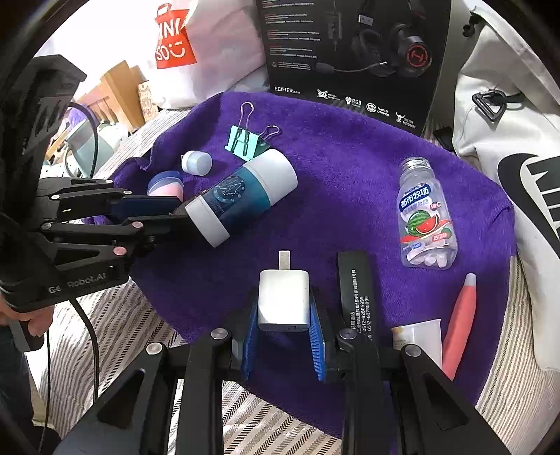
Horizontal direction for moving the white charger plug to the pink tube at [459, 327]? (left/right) Right.
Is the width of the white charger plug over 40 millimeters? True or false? False.
